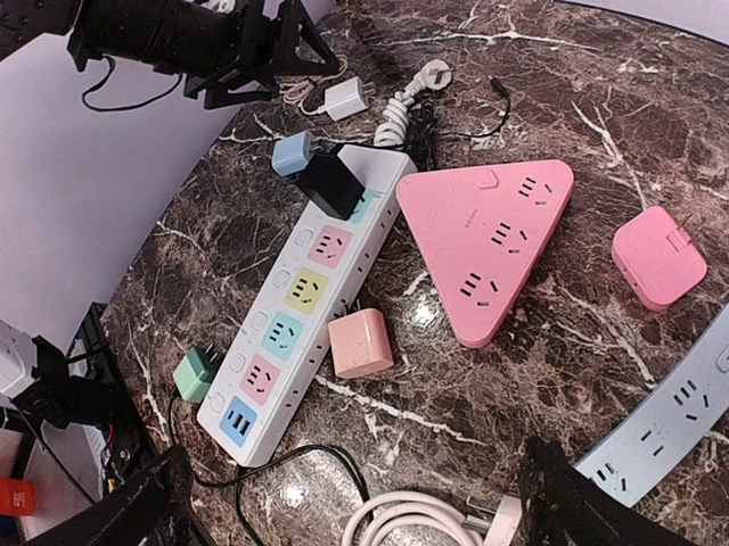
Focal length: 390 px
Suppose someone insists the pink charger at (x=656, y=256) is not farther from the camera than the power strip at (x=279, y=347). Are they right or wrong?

Right.

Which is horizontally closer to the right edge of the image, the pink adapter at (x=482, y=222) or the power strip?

The pink adapter.

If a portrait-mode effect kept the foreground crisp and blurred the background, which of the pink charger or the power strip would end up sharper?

The pink charger.

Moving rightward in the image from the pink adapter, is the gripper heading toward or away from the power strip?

Away from.

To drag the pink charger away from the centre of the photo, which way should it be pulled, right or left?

Right.

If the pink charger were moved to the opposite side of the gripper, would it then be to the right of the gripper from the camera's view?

No.

